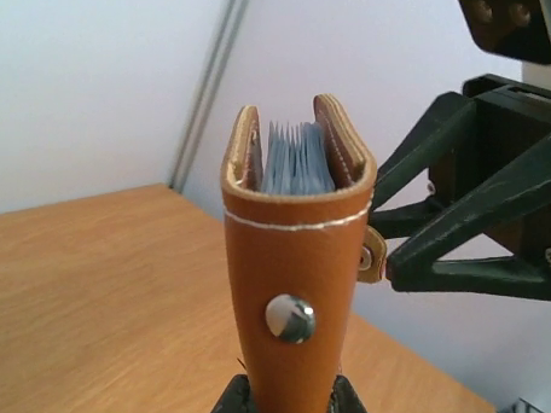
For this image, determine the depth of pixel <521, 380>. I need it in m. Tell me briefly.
Pixel <521, 380> appears at a camera distance of 0.723 metres.
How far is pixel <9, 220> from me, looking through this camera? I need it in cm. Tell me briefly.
Pixel <9, 220> has a depth from the camera of 64.9 centimetres.
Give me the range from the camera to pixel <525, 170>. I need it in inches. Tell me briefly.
Pixel <525, 170> sits 6.3 inches from the camera.
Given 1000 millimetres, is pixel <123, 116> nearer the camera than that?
yes
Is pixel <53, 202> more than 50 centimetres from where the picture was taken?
yes
